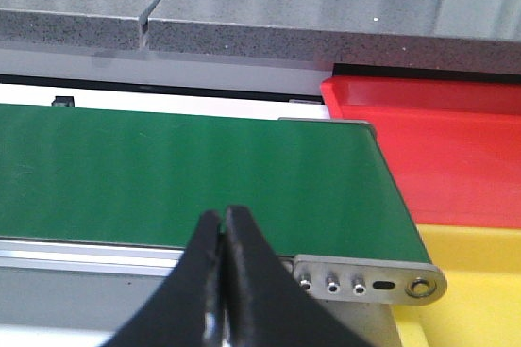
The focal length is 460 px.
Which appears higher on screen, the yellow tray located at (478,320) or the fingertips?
the fingertips
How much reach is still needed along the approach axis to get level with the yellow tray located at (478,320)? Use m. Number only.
0.140
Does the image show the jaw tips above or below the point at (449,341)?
above
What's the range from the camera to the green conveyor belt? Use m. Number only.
0.305
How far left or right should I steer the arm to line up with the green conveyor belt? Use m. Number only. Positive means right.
-0.103
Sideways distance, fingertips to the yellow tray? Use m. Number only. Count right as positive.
0.162
